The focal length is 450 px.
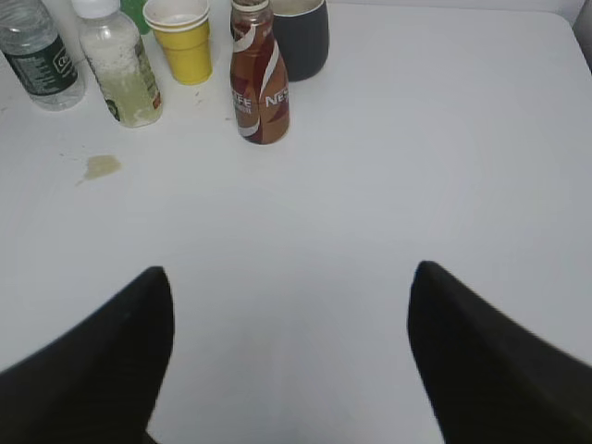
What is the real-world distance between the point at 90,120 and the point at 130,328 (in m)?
0.47

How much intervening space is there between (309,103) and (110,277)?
27.6cm

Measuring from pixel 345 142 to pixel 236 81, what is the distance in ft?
0.42

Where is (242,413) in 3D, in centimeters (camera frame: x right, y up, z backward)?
(-3.8, -14.5, -31.7)

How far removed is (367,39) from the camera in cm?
58.2

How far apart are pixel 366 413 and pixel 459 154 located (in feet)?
0.88

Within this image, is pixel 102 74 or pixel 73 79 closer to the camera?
pixel 102 74

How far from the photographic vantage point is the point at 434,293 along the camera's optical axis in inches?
4.03

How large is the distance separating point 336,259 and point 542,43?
406mm

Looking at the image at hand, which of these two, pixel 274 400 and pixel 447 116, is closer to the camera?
pixel 274 400

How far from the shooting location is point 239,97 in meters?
0.43

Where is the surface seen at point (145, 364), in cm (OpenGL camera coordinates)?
(-3.4, -3.5, -10.1)

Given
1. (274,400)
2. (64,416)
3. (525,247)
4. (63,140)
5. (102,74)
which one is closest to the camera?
(64,416)

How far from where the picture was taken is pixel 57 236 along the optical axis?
1.350 feet

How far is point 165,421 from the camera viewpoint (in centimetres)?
31.5

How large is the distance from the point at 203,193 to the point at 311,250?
12.2cm

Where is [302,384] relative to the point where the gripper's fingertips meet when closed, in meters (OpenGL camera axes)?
(0.004, -0.103, -0.206)

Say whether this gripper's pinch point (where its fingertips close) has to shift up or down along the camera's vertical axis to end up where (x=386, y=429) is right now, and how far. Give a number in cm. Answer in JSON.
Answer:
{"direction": "down", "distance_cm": 12.6}

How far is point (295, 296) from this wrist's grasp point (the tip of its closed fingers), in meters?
0.25

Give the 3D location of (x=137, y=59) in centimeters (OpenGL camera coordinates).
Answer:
(-15.5, 14.0, -44.1)

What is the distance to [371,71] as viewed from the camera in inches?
21.34

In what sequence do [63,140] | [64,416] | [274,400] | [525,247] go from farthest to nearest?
[63,140] → [525,247] → [274,400] → [64,416]

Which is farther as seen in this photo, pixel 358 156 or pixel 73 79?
pixel 73 79

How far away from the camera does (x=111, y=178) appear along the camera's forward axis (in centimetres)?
45.2

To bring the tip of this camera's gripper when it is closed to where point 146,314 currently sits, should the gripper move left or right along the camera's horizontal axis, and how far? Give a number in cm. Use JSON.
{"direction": "left", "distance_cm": 3.2}

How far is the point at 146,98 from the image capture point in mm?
474

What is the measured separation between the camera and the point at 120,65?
1.421 feet
